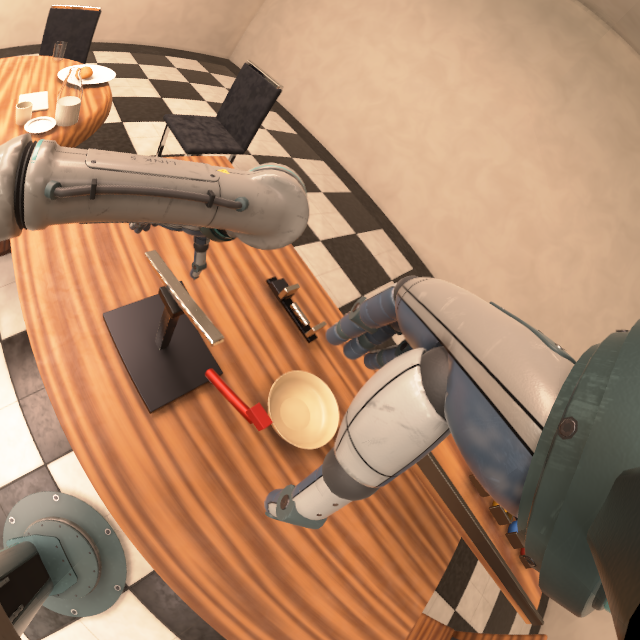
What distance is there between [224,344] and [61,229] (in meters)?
0.541

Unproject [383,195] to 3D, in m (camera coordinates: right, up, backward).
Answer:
(0.821, 1.611, -3.709)

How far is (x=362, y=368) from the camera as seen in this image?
3.086 feet

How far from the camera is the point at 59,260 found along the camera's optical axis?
53.9 cm

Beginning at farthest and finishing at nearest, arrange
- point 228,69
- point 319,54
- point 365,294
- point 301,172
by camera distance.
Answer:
point 228,69 > point 319,54 > point 301,172 > point 365,294

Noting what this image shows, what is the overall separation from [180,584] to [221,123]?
2.437 meters

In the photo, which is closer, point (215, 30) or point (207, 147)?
point (207, 147)

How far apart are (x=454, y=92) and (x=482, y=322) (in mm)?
3972

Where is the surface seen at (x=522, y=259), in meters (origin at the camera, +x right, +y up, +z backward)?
(2.280, 0.681, -2.907)

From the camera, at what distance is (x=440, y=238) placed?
3.454 meters

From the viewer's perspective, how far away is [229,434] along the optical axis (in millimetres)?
609

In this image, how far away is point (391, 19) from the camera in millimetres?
2577

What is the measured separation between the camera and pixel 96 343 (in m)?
0.526

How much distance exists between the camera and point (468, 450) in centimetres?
6.0

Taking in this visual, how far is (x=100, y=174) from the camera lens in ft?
0.518

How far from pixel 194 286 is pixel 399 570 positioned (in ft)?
3.108

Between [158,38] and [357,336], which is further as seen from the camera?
[158,38]

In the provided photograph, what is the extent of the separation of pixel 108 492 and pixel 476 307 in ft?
2.047

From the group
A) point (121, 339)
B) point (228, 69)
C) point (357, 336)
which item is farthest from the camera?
point (228, 69)

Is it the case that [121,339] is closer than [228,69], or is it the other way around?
[121,339]

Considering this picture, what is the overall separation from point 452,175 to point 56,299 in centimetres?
371.4

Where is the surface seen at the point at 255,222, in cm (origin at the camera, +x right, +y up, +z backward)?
(-5.8, 8.8, -26.4)

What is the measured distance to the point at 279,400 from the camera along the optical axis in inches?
27.97
